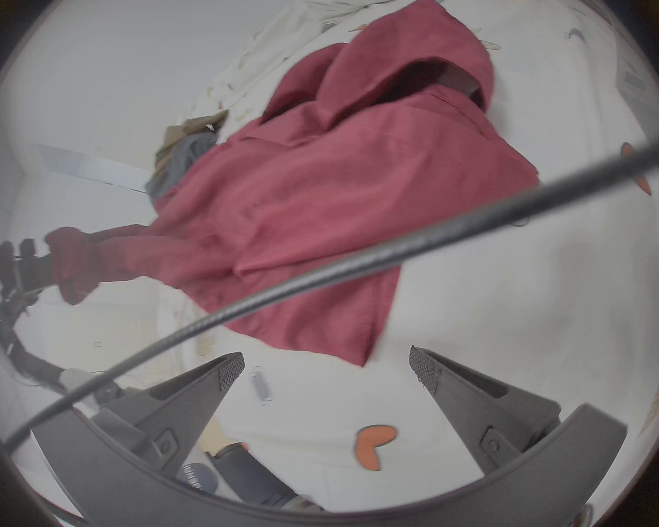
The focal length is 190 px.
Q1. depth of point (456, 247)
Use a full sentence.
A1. The scene depth at point (456, 247) is 9.7 centimetres.

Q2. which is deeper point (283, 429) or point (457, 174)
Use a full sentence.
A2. Between point (283, 429) and point (457, 174), the more distant from the lens is point (283, 429).

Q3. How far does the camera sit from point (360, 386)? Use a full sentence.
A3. From the look of it, point (360, 386) is 11.8 centimetres from the camera.

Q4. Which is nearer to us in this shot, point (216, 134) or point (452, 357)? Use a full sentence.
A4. Comparing point (216, 134) and point (452, 357), the smaller distance from the camera belongs to point (452, 357).

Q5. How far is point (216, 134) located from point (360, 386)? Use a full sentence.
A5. Measured in 3D, the distance from point (216, 134) to point (360, 386) is 75.6 centimetres.

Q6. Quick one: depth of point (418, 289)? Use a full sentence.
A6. The camera's distance to point (418, 289) comes out to 10.7 centimetres.

